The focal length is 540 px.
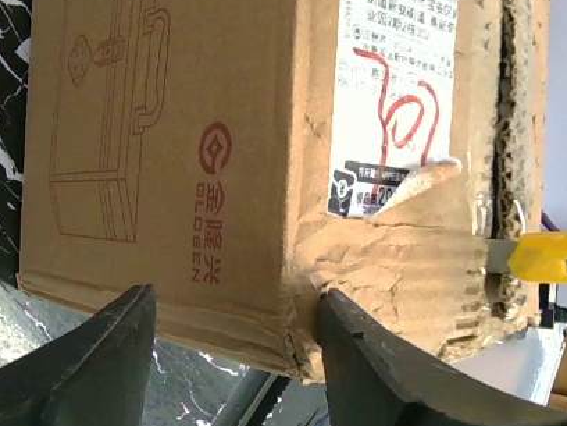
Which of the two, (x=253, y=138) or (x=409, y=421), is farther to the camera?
(x=253, y=138)

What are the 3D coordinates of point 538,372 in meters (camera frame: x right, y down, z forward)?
(0.411, 0.258, 0.898)

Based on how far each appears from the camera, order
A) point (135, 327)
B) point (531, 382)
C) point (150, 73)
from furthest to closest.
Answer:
point (531, 382) > point (150, 73) > point (135, 327)

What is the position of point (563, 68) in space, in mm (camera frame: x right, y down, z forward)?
(324, -167, 657)

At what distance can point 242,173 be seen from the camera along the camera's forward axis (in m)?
0.152

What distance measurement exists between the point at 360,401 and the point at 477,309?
114 millimetres

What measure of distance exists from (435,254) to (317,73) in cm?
7.6

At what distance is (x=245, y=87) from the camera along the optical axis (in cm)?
15.3

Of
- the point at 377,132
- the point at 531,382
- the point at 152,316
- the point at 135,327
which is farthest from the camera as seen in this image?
the point at 531,382

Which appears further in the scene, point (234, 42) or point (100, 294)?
point (100, 294)

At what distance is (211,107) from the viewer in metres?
0.162

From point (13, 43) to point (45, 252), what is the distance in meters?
0.109

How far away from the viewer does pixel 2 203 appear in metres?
0.260

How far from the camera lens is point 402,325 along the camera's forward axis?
0.175 meters

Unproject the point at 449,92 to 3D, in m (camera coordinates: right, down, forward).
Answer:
(0.055, -0.040, 0.185)

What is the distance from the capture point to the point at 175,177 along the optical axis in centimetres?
17.2

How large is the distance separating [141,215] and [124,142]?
2.9 cm

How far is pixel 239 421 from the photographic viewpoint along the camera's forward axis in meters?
0.395

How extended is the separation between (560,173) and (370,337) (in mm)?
758

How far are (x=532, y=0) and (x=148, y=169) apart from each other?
0.171m

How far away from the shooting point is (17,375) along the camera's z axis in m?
0.081

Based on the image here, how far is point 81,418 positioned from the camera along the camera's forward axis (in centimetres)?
8.0
